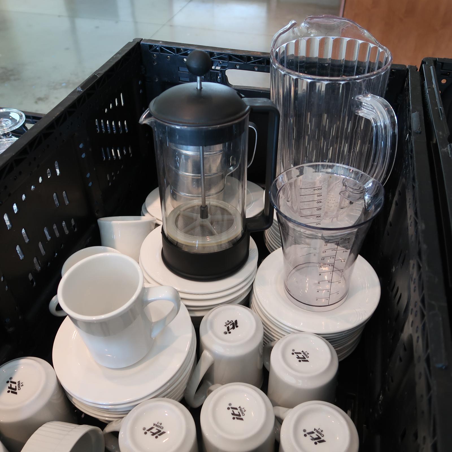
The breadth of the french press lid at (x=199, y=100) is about 8 cm.
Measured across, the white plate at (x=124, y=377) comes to 13 cm.
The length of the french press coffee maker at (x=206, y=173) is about 24 cm.
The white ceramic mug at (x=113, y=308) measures 9 cm across.
